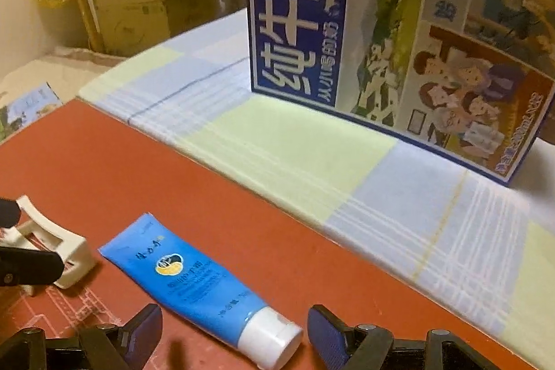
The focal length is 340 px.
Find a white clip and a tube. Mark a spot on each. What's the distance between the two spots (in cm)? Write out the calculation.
White clip: pixel (71, 246), depth: about 18.9 cm
Tube: pixel (182, 279), depth: about 19.2 cm
Offset in the image plane: about 7.0 cm
Depth offset = 19.2 - 18.9 = 0.3 cm
Distance = sqrt(offset in the image plane^2 + depth offset^2) = sqrt(7.0^2 + 0.3^2) = 7.0 cm
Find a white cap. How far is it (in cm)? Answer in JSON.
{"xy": [270, 340], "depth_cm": 15.0}
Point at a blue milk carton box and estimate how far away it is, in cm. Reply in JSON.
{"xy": [435, 33], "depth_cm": 18.7}
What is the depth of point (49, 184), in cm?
26.8
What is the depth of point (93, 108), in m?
0.35
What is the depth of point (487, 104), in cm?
19.9
